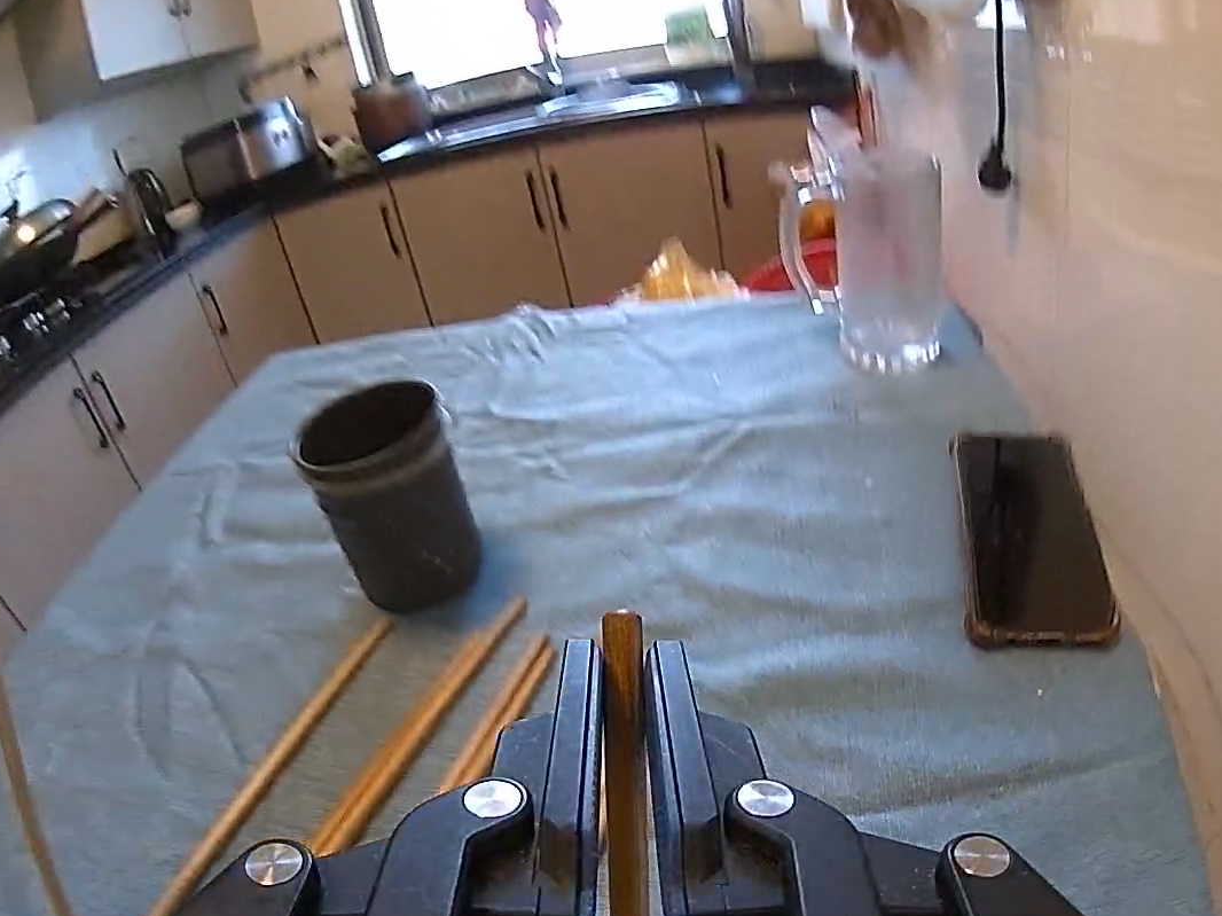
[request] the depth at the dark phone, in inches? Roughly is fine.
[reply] 12 inches
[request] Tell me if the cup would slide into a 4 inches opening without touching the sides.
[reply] Yes
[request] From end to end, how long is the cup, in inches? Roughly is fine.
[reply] 5 inches
